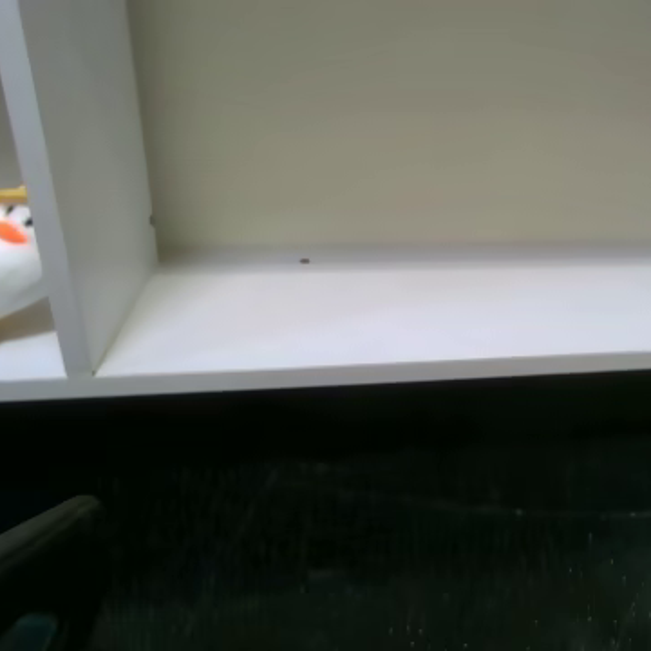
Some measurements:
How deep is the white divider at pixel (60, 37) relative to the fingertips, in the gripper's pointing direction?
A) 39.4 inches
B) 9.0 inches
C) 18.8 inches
B

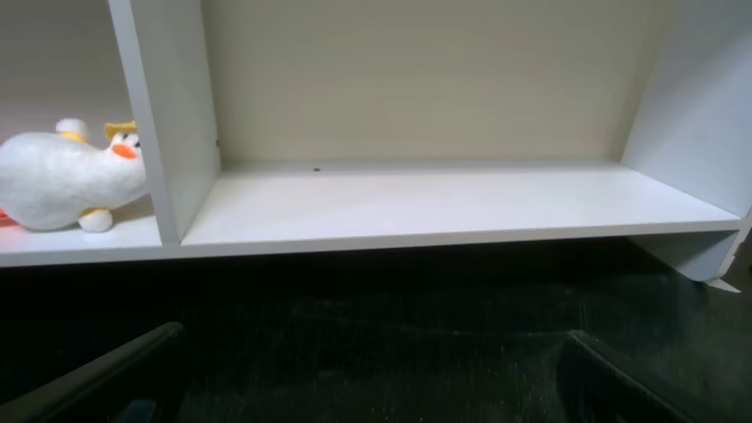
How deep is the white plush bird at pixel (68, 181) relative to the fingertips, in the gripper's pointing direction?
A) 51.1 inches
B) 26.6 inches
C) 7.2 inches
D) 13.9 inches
C

